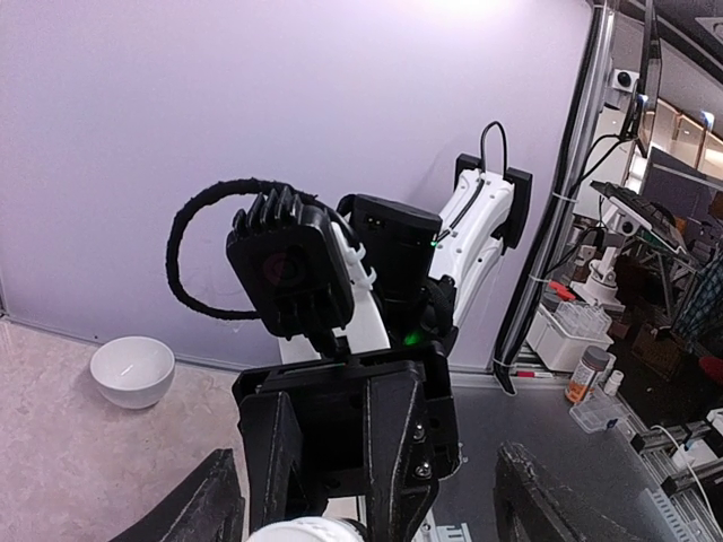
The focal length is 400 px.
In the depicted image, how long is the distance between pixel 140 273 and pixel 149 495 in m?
0.369

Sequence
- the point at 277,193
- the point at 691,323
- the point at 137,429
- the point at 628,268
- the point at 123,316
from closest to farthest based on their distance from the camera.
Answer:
the point at 277,193 → the point at 137,429 → the point at 123,316 → the point at 691,323 → the point at 628,268

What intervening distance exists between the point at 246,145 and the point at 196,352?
0.373m

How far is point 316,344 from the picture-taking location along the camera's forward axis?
0.163m

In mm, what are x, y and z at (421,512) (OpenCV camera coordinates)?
(23, 92, 134)

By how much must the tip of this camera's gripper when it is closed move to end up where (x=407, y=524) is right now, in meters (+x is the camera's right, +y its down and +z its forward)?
(0.014, 0.037, 0.025)

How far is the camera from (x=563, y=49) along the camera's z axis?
0.510 metres

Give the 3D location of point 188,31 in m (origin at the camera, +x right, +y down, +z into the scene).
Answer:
(-0.248, -0.341, 0.457)

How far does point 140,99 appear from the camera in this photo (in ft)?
1.601

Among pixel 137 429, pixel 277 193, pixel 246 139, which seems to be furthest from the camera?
pixel 246 139

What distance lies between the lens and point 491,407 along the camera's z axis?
0.627 m

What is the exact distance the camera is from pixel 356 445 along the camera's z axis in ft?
0.534

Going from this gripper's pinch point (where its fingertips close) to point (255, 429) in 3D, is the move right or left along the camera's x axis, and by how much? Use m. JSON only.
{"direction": "left", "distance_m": 0.042}

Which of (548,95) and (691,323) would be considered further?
(691,323)

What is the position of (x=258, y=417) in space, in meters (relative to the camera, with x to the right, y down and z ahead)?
(-0.041, 0.057, 0.145)

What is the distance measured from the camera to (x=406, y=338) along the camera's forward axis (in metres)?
0.241

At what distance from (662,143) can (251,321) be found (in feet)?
14.524

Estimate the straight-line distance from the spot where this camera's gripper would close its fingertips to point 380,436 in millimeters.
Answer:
33

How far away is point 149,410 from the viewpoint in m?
0.471

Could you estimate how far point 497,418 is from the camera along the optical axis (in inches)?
23.57

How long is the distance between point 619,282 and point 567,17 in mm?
3579

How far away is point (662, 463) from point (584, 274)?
813mm

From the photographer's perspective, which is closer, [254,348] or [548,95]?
[548,95]

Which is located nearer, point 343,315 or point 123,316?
point 343,315

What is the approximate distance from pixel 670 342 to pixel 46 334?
3.384m

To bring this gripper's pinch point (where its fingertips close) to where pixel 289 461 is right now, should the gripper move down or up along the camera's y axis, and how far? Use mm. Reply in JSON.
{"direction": "down", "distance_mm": 20}

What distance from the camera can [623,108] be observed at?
0.523 m
